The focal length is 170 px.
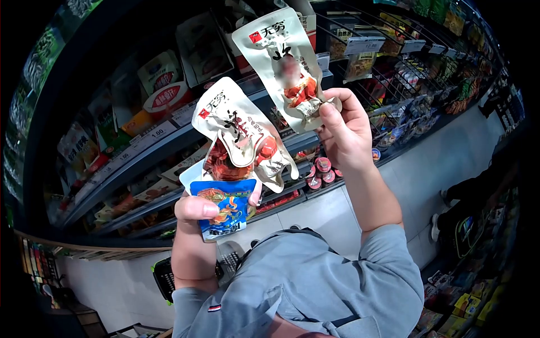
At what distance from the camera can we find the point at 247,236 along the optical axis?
1.428m

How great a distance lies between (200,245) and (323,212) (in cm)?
117.0

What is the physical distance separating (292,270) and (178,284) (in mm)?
244

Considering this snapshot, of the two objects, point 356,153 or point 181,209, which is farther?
point 356,153

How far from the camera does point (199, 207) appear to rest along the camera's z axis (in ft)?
0.538

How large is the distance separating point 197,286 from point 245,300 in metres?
0.112

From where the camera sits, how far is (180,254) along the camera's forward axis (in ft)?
0.862

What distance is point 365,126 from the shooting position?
196 mm

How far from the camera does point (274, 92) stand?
0.605 ft

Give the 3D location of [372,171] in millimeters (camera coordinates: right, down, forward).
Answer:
(159, 0, 226)

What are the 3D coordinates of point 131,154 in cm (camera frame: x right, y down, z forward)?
(-26.5, -3.5, 26.2)

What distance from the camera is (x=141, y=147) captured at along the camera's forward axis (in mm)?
264

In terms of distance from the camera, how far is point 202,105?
0.197 meters

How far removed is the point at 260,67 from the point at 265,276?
1.146ft

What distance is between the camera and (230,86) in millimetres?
193

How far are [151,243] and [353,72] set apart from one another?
1.619 meters

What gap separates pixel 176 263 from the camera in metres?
0.272

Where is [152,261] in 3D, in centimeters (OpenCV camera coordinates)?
(-108.5, 84.6, 121.6)

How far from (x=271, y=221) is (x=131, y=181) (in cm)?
114.3
